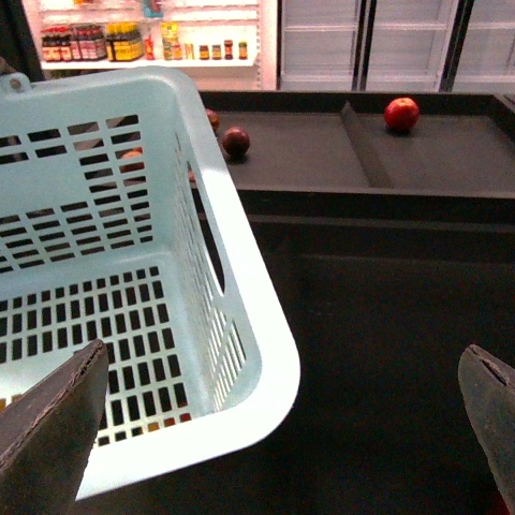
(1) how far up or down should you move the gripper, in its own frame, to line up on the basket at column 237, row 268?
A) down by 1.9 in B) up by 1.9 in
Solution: A
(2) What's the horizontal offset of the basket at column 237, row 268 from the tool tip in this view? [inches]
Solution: Left by 0.6 in.
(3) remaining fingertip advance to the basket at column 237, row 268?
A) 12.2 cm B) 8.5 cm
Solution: A
